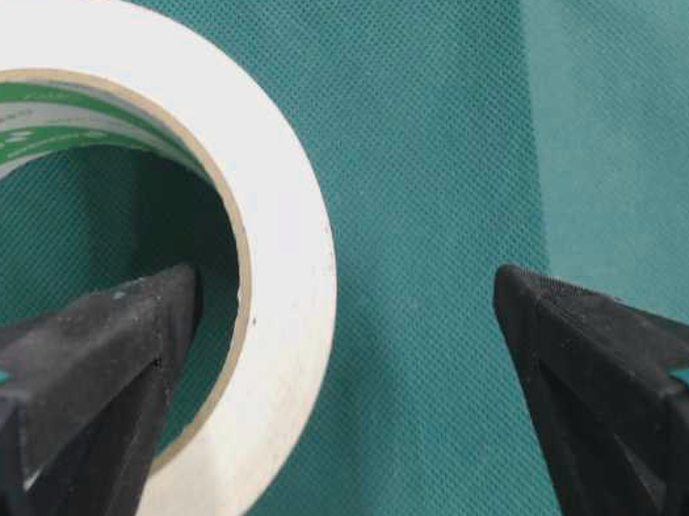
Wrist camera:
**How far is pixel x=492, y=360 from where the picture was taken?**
Roughly 19.8 cm

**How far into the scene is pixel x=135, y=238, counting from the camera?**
Roughly 19.4 cm

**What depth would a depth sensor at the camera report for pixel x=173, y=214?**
Roughly 19.5 cm

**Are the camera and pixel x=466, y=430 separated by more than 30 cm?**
No

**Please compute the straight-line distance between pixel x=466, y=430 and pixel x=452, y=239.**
Roughly 4.5 cm

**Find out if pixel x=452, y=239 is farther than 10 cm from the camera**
Yes

